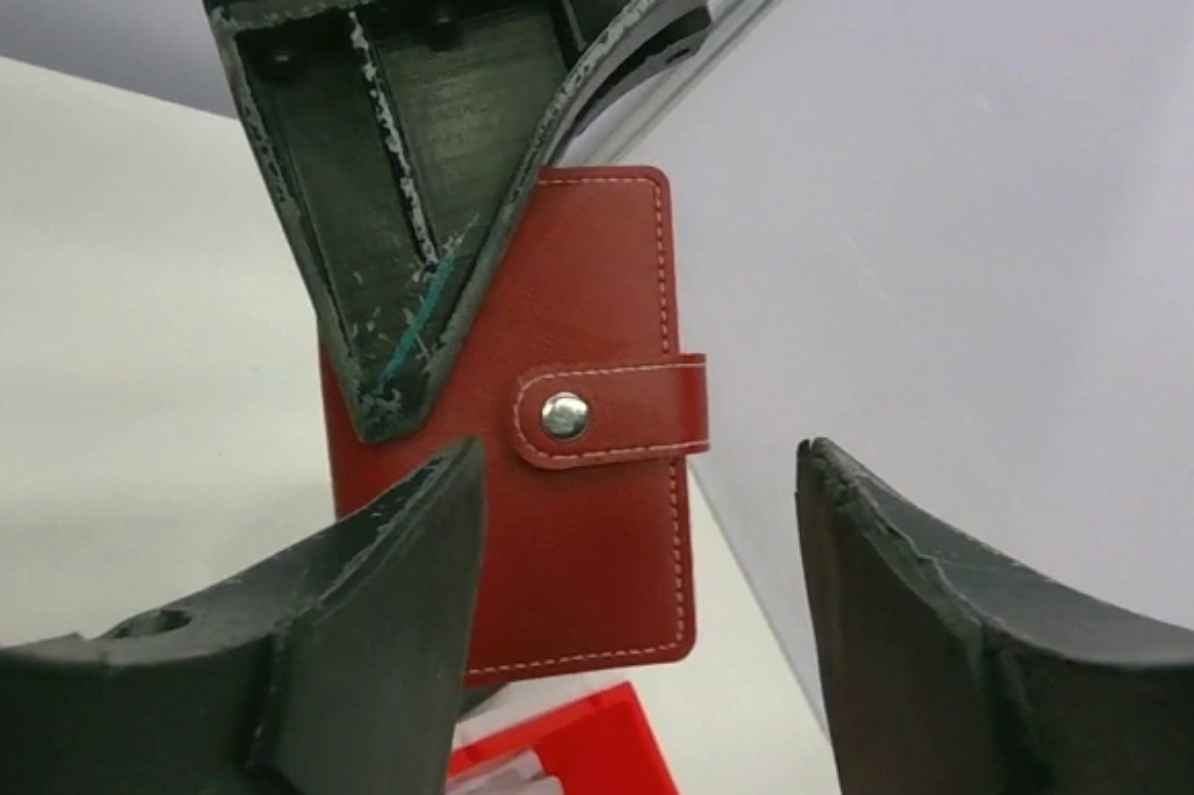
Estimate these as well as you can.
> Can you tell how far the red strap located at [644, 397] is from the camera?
7.1 inches
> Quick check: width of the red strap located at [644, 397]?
0.8 inches
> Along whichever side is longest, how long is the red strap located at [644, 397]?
1.6 inches
